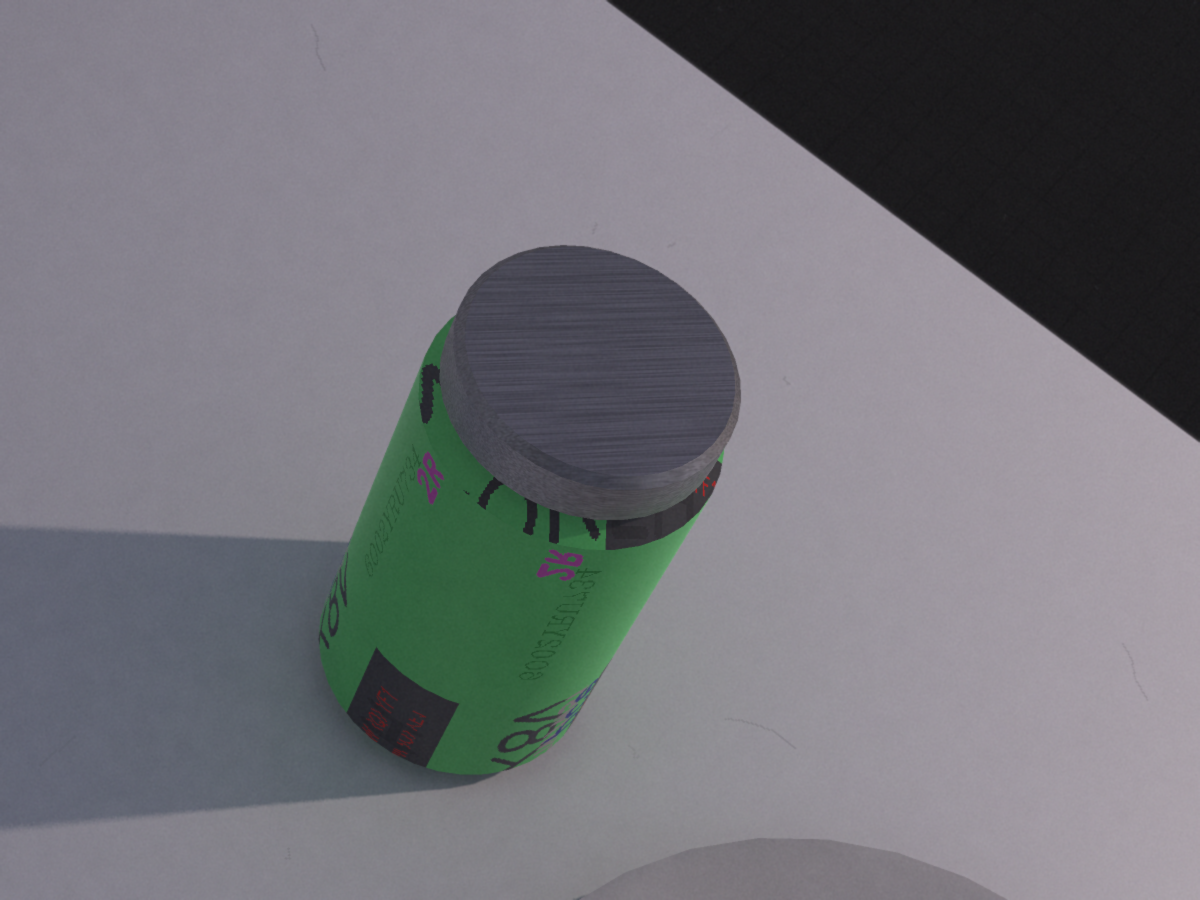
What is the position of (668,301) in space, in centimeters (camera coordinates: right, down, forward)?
(1.4, -3.1, 50.5)

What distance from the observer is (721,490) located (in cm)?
64.3

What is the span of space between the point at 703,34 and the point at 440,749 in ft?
4.530

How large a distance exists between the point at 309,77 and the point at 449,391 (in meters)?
0.224

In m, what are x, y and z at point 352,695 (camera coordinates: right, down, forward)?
(-0.057, 0.056, 0.559)

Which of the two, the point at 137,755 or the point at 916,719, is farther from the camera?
the point at 916,719

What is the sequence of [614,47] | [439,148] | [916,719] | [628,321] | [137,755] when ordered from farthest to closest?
[614,47], [439,148], [916,719], [137,755], [628,321]

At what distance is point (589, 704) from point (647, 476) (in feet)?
0.425

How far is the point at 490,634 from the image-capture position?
516mm

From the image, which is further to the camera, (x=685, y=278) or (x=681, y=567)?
(x=685, y=278)

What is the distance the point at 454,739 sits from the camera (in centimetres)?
55.1

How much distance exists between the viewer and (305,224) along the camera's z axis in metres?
0.652

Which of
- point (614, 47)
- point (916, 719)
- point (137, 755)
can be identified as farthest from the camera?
point (614, 47)

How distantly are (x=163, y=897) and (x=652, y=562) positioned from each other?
133mm

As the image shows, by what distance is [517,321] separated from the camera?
48.9 cm

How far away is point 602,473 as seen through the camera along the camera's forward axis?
1.556 feet

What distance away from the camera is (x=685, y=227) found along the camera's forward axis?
2.275 ft

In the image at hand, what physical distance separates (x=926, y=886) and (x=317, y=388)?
0.197 metres

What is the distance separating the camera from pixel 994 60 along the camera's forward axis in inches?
77.22

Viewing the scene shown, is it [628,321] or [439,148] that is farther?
[439,148]

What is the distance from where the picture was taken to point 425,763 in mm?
562

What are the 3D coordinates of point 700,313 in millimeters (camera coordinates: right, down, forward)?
(21, -28, 505)

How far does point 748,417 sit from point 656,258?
0.184ft
